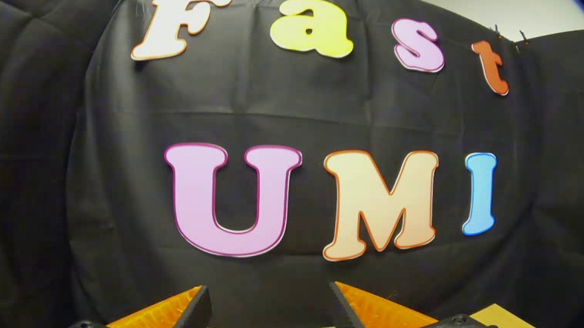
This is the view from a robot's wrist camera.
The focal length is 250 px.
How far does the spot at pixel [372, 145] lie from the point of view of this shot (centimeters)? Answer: Around 55.1 cm.
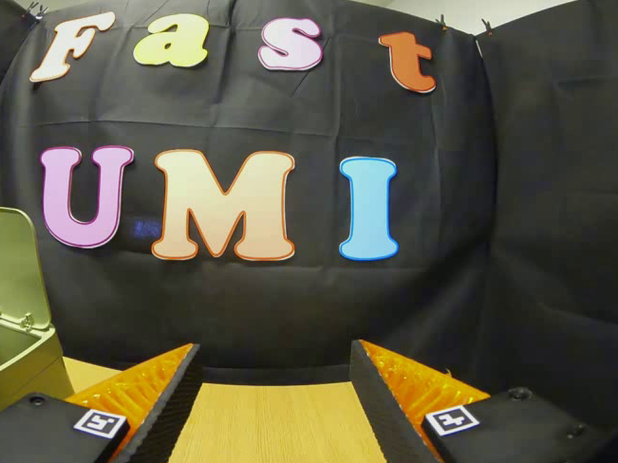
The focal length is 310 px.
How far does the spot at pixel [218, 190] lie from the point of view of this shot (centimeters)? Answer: Around 70.2 cm.
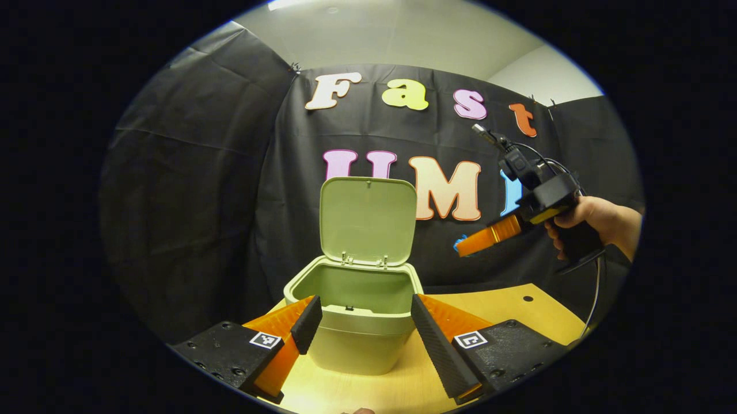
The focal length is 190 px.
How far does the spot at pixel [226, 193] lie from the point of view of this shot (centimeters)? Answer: Around 54.3 cm.
